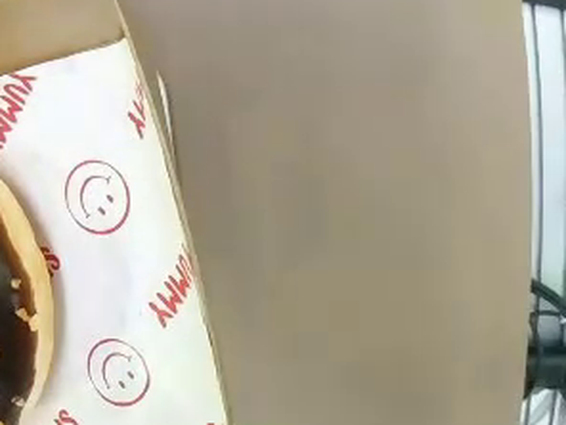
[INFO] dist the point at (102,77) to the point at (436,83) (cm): 36
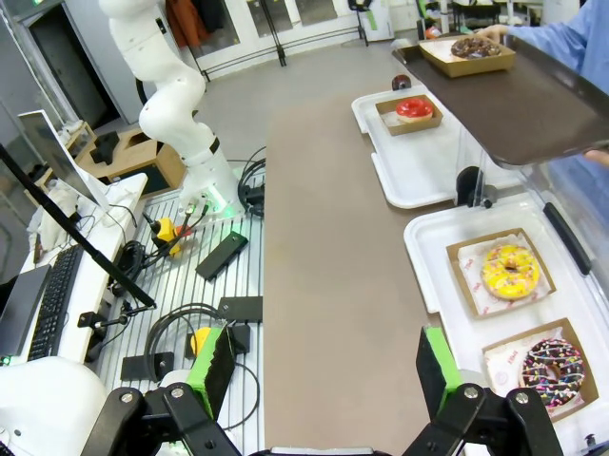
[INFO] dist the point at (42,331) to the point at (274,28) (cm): 390
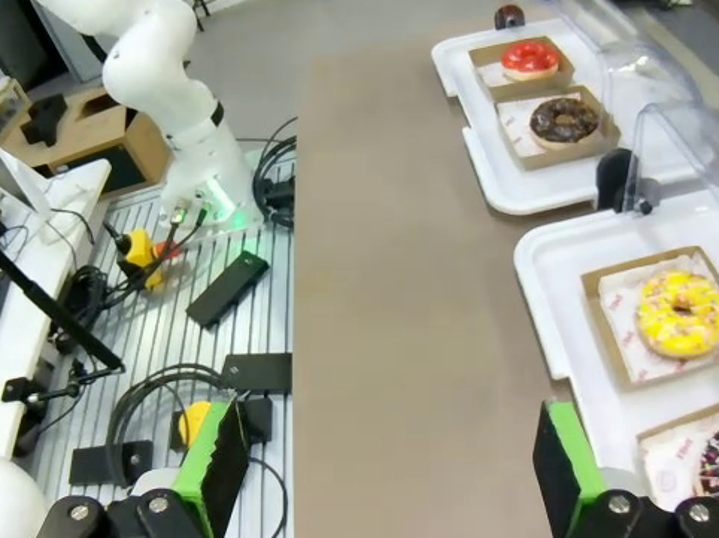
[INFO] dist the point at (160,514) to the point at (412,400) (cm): 44
